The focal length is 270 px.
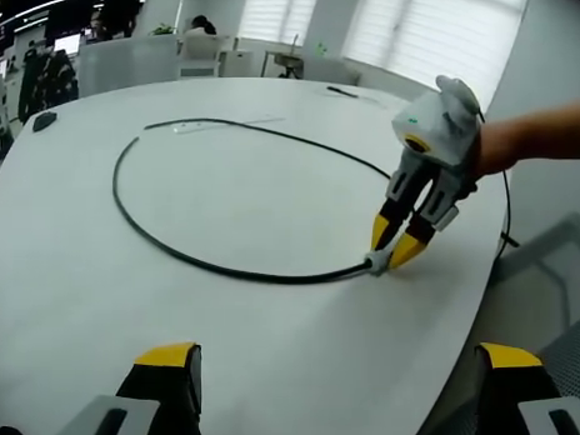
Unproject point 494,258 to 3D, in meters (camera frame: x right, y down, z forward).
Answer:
(0.339, 0.066, 0.343)

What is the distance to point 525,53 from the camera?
1.245 meters

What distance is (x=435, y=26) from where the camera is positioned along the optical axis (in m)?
1.825

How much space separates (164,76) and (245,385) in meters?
1.173

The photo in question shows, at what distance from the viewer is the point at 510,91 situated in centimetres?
150.8

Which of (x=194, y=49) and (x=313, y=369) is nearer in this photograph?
(x=313, y=369)

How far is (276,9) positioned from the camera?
3246 mm

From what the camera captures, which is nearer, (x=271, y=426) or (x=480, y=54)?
(x=271, y=426)

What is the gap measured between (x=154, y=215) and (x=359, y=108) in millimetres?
983

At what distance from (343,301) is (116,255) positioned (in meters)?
0.237

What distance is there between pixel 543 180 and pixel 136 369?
8.713ft

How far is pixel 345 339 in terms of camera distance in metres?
0.207

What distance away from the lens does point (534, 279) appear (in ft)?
0.797

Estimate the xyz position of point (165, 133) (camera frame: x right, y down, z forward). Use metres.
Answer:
(-0.261, -0.172, 0.484)

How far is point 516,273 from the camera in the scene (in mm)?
287

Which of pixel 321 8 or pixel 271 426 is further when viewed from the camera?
pixel 321 8

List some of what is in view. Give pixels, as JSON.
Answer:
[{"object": "windows", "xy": [433, 3]}]

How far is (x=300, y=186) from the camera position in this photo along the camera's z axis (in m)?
0.397
